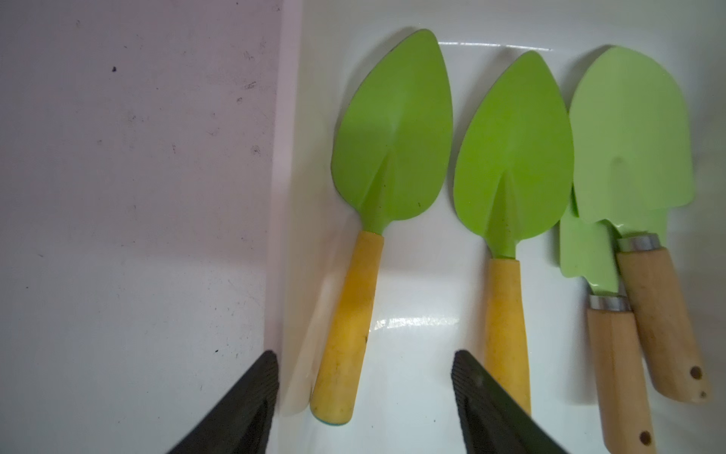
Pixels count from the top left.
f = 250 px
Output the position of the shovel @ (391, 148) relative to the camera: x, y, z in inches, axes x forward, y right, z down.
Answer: (6.0, 0.7, -1.7)
